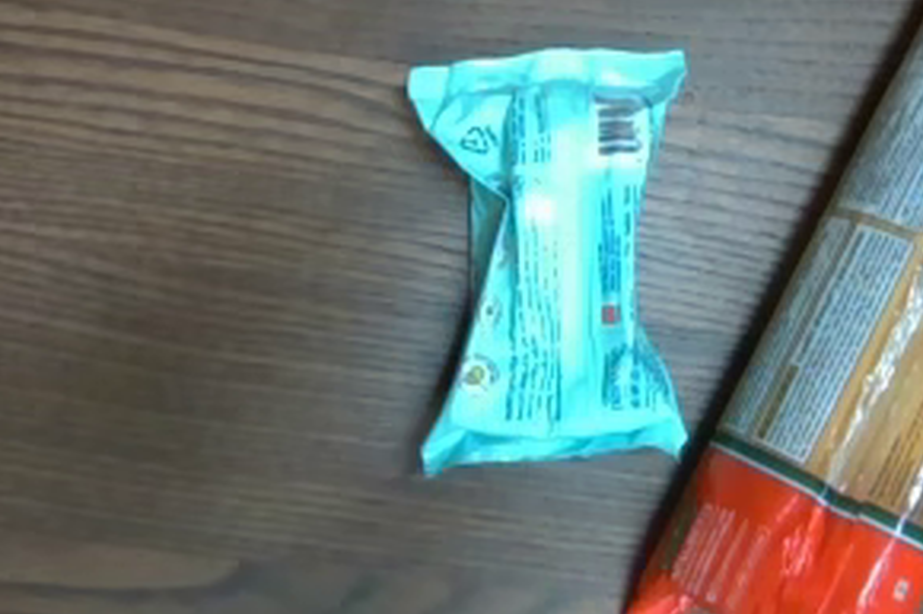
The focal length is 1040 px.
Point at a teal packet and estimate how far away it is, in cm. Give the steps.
Position in the image: (549, 119)
Edge pixels: (545, 52), (559, 456)
Span in the image = sqrt((559 - 545)^2 + (456 - 52)^2) = 404 px
Actual span: about 12.3 cm
Distance from the camera = focal length * actual span / span in the image = 1040 * 12.3 / 404 = 31.7 cm
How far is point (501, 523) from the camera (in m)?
0.336
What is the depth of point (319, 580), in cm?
32.9
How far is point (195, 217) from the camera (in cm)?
32.3
